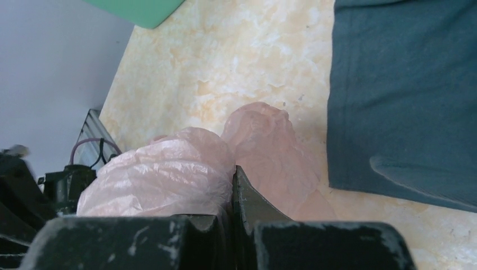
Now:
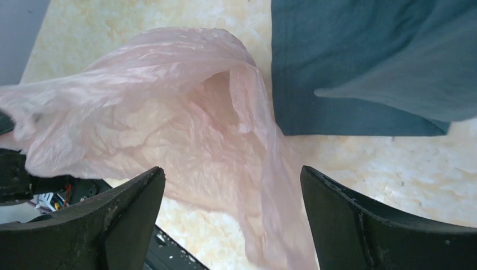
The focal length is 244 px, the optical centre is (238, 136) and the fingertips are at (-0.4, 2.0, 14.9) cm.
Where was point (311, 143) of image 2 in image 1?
[373, 203]
